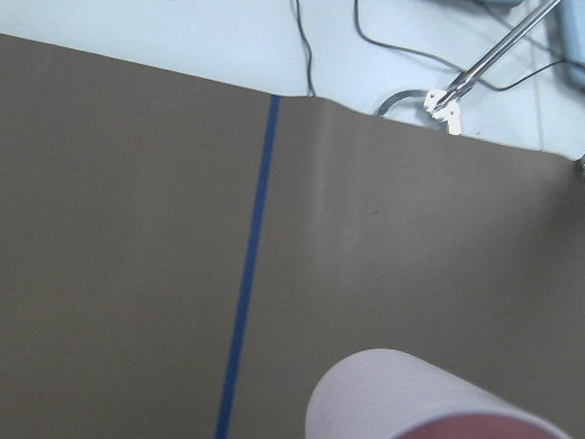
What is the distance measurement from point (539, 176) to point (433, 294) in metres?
0.27

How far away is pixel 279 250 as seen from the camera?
53.6 cm

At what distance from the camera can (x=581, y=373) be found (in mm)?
617

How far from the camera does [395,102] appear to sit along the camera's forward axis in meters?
0.84

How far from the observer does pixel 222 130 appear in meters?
0.57

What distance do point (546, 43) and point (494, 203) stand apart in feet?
1.71

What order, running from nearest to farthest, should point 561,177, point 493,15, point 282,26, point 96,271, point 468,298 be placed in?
point 96,271 < point 468,298 < point 561,177 < point 282,26 < point 493,15

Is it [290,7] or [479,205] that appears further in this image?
[290,7]

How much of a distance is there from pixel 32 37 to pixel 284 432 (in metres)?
0.56

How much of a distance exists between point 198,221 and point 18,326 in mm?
183

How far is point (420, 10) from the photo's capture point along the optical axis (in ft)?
3.03

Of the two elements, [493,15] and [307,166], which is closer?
[307,166]

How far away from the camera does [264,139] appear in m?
0.58

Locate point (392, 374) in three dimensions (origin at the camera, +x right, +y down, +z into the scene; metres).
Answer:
(0.035, 0.054, 0.183)

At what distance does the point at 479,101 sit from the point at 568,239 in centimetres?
29.4

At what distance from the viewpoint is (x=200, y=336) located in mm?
470

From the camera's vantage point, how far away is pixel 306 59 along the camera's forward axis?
0.81 metres

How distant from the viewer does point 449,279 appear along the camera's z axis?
1.971 feet

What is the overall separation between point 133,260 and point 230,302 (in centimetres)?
9.7

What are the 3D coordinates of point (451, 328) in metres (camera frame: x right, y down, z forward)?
(0.174, 0.119, 0.576)

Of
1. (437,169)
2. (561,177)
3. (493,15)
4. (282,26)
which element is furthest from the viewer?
(493,15)

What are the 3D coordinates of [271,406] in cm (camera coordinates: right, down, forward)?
(-1.9, 16.8, 46.7)

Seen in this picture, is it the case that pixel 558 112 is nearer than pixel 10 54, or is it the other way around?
pixel 10 54
